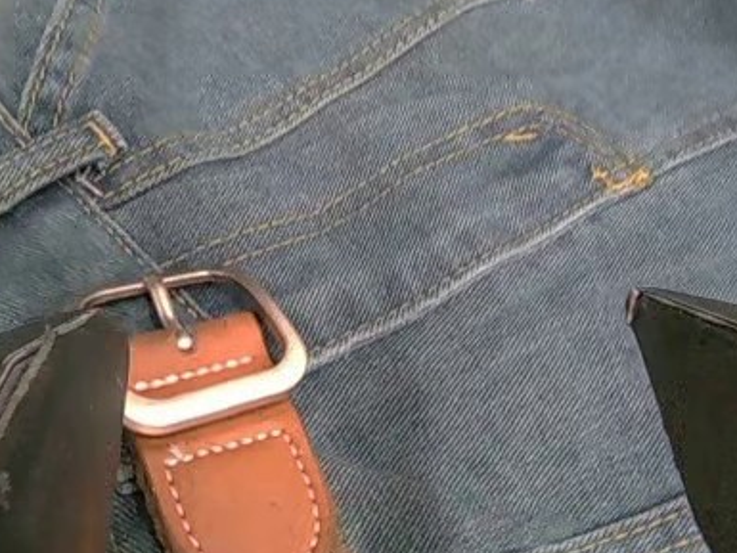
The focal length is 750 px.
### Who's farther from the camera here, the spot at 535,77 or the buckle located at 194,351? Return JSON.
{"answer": "spot at 535,77"}

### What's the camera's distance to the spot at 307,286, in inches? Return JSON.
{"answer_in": 6.9}

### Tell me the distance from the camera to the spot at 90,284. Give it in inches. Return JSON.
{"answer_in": 6.4}

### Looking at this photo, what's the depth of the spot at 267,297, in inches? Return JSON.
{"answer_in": 6.3}

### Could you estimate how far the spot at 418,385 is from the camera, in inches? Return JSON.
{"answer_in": 6.6}

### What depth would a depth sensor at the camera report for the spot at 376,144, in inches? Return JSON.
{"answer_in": 8.2}

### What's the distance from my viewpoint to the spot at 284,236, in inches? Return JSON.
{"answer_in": 7.2}

